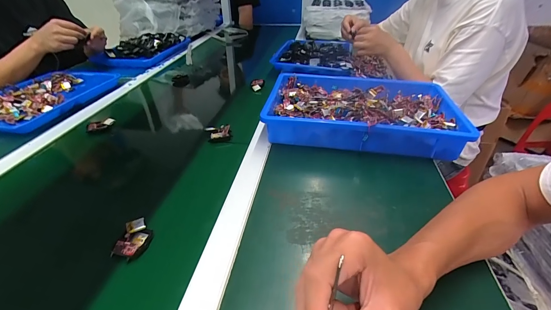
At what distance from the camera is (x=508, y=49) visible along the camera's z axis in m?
0.680

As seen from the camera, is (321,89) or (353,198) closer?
(353,198)

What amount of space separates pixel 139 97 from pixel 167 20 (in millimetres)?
1035

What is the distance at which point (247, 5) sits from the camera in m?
1.813

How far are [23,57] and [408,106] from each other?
1.003m

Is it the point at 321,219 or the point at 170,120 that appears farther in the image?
the point at 170,120

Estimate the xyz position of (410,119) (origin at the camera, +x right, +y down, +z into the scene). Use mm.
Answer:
(259, -68, 536)

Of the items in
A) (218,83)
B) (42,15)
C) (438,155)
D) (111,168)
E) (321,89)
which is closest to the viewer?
(438,155)

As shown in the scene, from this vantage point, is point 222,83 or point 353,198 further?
point 222,83

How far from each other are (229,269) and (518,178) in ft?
1.227

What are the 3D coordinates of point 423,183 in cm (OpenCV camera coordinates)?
(24.5, 4.8, 46.3)

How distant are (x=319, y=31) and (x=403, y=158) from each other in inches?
36.97

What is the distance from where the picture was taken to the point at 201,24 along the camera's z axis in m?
1.285

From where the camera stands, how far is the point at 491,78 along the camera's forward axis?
725mm

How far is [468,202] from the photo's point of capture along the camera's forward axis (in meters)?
0.340

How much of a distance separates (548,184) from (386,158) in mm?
222

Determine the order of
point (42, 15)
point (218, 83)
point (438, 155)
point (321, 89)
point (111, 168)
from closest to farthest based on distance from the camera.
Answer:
1. point (438, 155)
2. point (321, 89)
3. point (42, 15)
4. point (111, 168)
5. point (218, 83)

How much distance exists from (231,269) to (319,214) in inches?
5.65

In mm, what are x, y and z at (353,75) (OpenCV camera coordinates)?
(225, -229, 803)

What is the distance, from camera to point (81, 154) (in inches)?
42.26

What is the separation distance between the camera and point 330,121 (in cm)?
49.1

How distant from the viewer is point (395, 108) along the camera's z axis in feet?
1.903

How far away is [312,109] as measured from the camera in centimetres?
55.5
